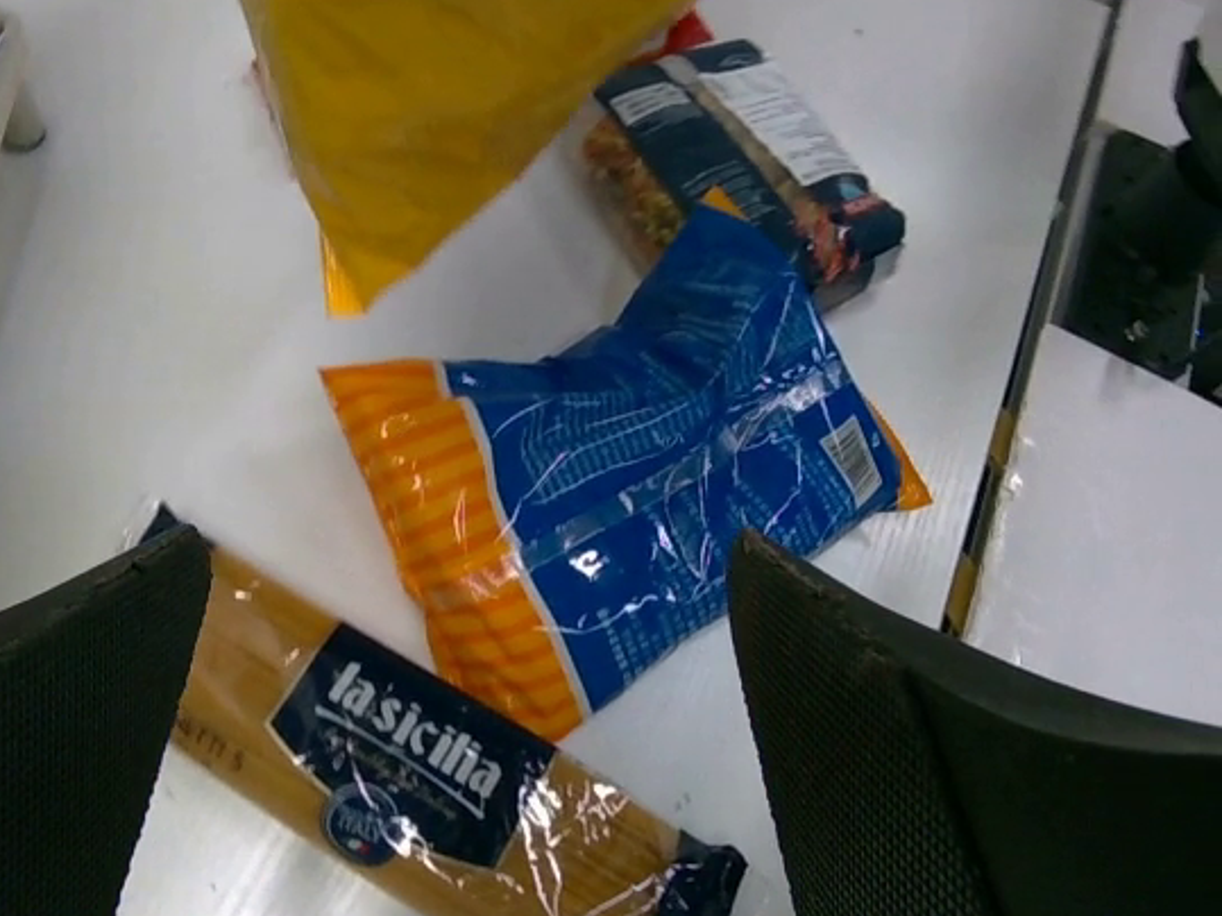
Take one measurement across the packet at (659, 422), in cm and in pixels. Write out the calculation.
True size ≈ 22.0 cm
Endpoints: (401, 578), (821, 325)
Apparent size = √((821 - 401)² + (578 - 325)²) = 490 px
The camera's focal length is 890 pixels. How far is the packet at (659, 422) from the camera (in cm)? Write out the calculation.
Distance = focal length · true size / apparent size = 890 · 22.0 / 490 = 40.0 cm
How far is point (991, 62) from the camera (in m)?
0.65
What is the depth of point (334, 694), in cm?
35.4
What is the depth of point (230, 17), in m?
0.57
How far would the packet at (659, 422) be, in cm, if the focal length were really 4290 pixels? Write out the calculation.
Distance = focal length · true size / apparent size = 4290 · 22.0 / 490 = 192.6 cm
